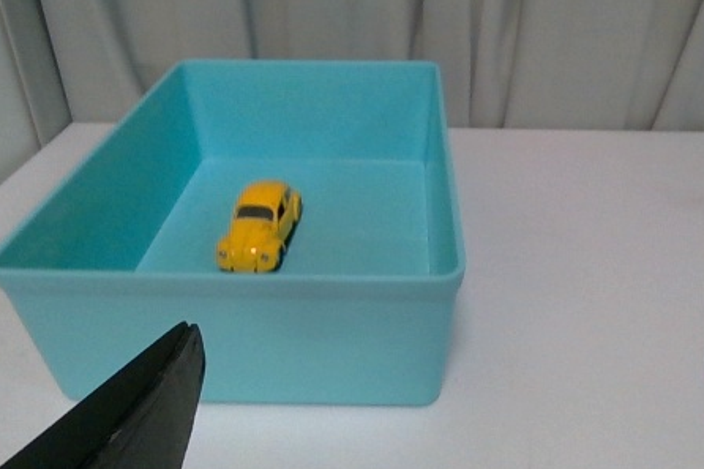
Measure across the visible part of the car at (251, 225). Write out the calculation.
Real size: about 4.5 cm
Endpoints: (232, 217), (287, 240)
Apparent size = sqrt((287 - 232)^2 + (240 - 217)^2) = 60 px
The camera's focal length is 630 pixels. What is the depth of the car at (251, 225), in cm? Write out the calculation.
Distance = focal length * real size / apparent size = 630 * 4.5 / 60 = 47.2 cm
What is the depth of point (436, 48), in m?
0.62
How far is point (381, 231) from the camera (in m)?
0.53
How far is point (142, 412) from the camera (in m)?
0.08
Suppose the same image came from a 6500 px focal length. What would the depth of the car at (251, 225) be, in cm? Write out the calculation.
Distance = focal length * real size / apparent size = 6500 * 4.5 / 60 = 487.5 cm
